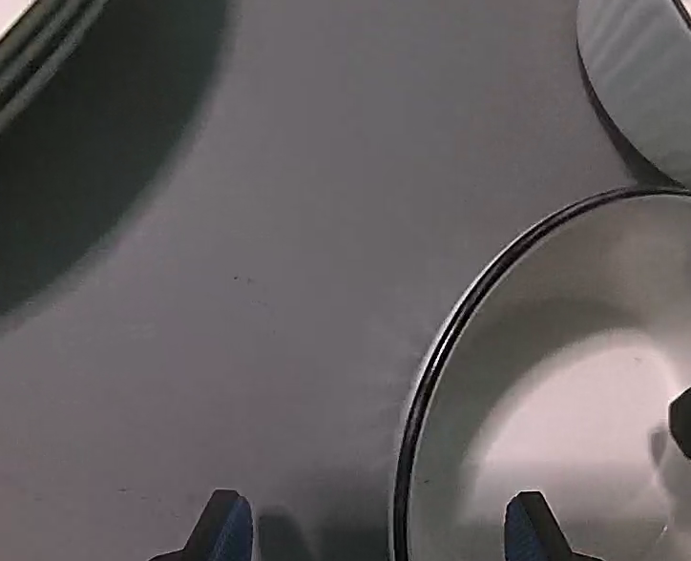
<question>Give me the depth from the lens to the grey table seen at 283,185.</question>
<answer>15 centimetres</answer>
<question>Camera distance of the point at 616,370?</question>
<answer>13 centimetres</answer>
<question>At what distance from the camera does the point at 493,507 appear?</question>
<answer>12 centimetres</answer>
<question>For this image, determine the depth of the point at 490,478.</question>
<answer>13 centimetres</answer>
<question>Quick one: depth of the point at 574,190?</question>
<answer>16 centimetres</answer>
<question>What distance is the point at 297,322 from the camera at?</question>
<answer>14 centimetres</answer>
